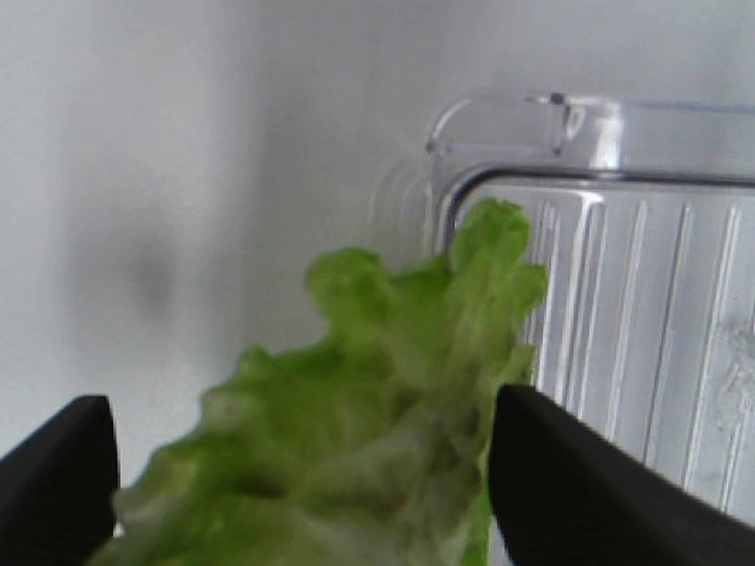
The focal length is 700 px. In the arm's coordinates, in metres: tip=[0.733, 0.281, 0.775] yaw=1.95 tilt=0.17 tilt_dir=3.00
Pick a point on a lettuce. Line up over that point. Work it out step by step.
Lettuce: at (322, 495)
Spot straight below the gripper: (298, 440)
Gap right in the image ~ 0.001 m
Gap up in the image ~ 0.005 m, after correcting for the viewing angle (in raw pixels, the point is below the landing spot)
Image right, in the arm's axes = (cos(yaw), sin(yaw)) = (cos(1.95), sin(1.95)) = (-0.370, 0.929)
Image up, in the arm's axes = (-sin(yaw), cos(yaw)) = (-0.929, -0.370)
Move = gap right * image right + gap up * image up = 0.001 * (-0.370, 0.929) + 0.005 * (-0.929, -0.370) = (-0.005, -0.001) m
Goal = tip + move = (0.733, 0.281) + (-0.005, -0.001) = (0.728, 0.280) m
Length of the move = sqrt((-0.005)**2 + (-0.001)**2) = 0.005 m
Already lined up (within 0.02 m)? 0.005 < 0.02, so yes
